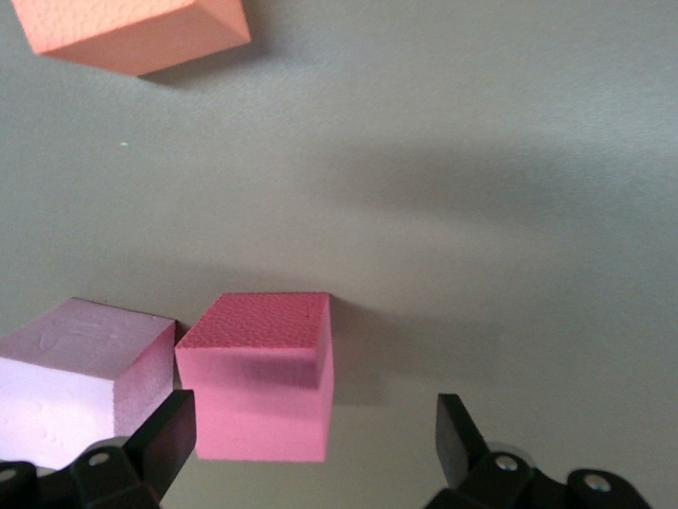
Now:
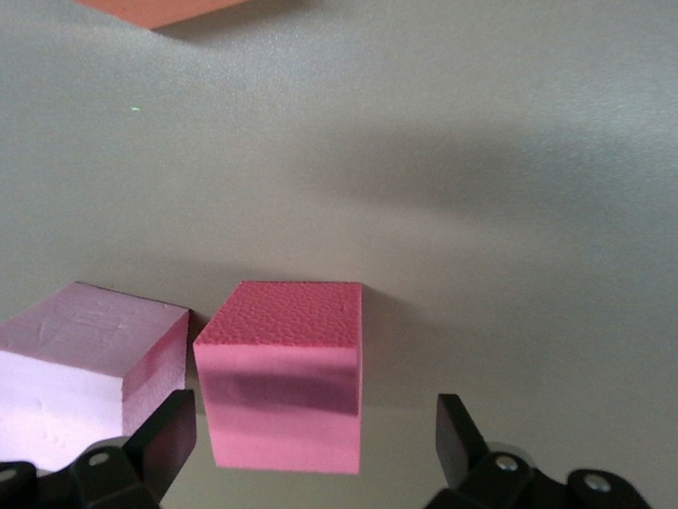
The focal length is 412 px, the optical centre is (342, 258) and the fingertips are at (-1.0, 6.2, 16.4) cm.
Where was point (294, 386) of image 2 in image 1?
[263, 383]
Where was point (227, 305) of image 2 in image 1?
[206, 315]
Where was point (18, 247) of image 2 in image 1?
[20, 267]
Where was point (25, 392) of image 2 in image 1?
[28, 396]
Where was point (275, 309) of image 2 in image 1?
[249, 317]
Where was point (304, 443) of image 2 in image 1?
[275, 436]
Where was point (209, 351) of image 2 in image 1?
[188, 354]
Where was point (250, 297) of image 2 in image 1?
[228, 307]
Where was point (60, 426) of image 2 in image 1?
[59, 426]
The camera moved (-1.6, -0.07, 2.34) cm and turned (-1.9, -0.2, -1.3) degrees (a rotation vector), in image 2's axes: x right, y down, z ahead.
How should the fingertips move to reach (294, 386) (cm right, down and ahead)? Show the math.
In image 1: (263, 383)
Lens distortion: small
Without the rotation = (263, 383) rotated by (1.9, 0.2, 1.3) degrees = (263, 366)
Shift in x = 263 - 294 = -31 px
Pixels from centre = 263 - 342 = -79 px
Depth = (focal length * move right - pixels from centre * move ahead) / shift = (412 * (-1.6) - (-79) * 2.34) / (-31) = (-659.2 - (-184.86)) / (-31) = -474.34 / (-31) = 15.3 cm
Right of the camera = (x - centre x) * depth / focal length = (294 - 342) * 15.3 / 412 = -1.8 cm
Down from the camera = (y - centre y) * depth / focal length = (386 - 258) * 15.3 / 412 = 4.8 cm
From the fingertips = (right, down, depth) - fingertips = (-1.8, 4.8, 15.3) - (-1.0, 6.2, 16.4) = (-0.8, -1.4, -1.1) cm
If I closed now, would that point be between the fingertips? maybe
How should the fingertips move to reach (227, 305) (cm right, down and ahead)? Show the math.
In image 1: (206, 315)
Lens distortion: small
Without the rotation = (206, 315) rotated by (1.9, 0.2, 1.3) degrees = (207, 298)
Shift in x = 207 - 227 = -20 px
Pixels from centre = 207 - 342 = -135 px
Depth = (focal length * move right - pixels from centre * move ahead) / shift = (412 * (-1.6) - (-135) * 2.34) / (-20) = (-659.2 - (-315.9)) / (-20) = -343.3 / (-20) = 17.2 cm
Right of the camera = (x - centre x) * depth / focal length = (227 - 342) * 17.2 / 412 = -4.8 cm
Down from the camera = (y - centre y) * depth / focal length = (305 - 258) * 17.2 / 412 = 2.0 cm
From the fingertips = (right, down, depth) - fingertips = (-4.8, 2.0, 17.2) - (-1.0, 6.2, 16.4) = (-3.8, -4.2, 0.8) cm
If I closed now, would that point be between the fingertips? no
